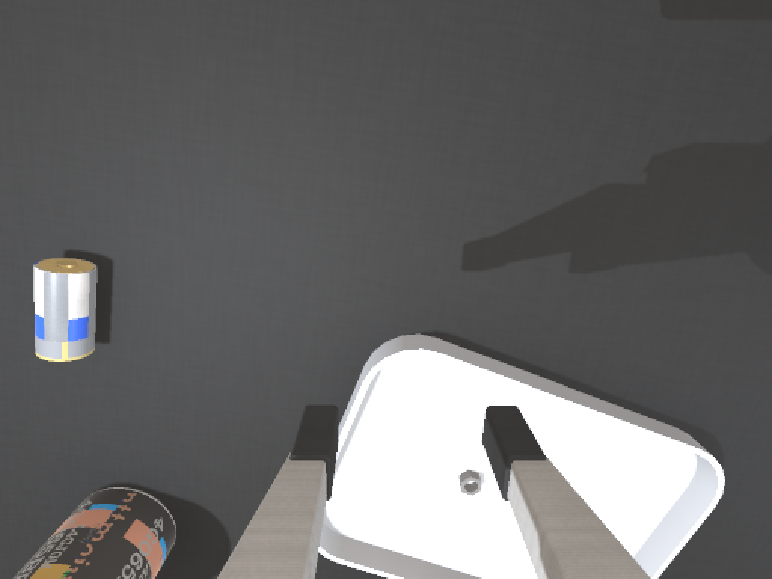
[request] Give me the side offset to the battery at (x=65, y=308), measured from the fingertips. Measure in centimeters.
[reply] 16.9 centimeters left
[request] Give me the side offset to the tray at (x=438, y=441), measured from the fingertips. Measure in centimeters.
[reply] 2.8 centimeters right
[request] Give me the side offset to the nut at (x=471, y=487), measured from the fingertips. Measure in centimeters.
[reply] 5.0 centimeters right
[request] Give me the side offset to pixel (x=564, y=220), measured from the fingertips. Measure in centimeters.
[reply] 9.1 centimeters right
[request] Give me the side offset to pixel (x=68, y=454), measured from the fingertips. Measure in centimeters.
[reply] 21.0 centimeters left
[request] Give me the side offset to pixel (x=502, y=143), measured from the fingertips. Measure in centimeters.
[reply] 5.5 centimeters right
